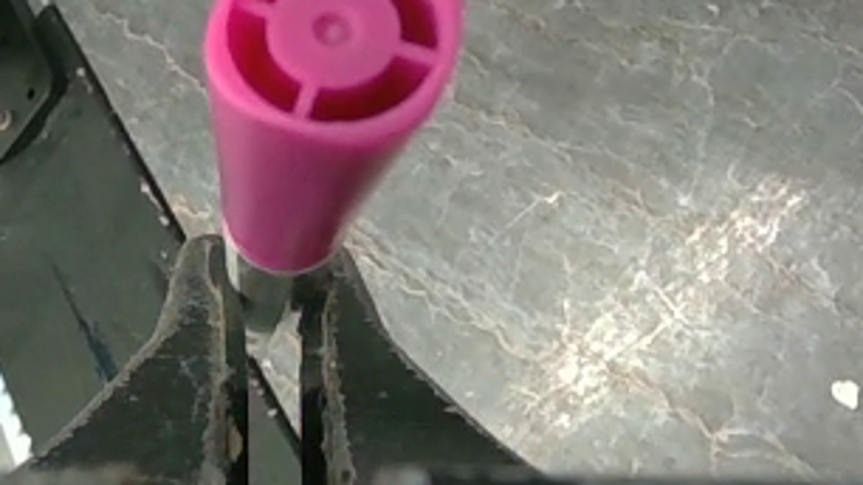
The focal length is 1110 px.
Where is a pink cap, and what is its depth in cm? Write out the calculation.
Location: (334, 35)
Edges: (207, 75), (436, 105)
Apparent size = √((436 - 207)² + (105 - 75)²) = 231 px
True size ≈ 1.5 cm
Distance = focal length · true size / apparent size = 1110 · 1.5 / 231 = 7.2 cm
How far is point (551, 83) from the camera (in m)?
0.35
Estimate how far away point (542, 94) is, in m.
0.35
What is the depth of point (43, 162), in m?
0.51
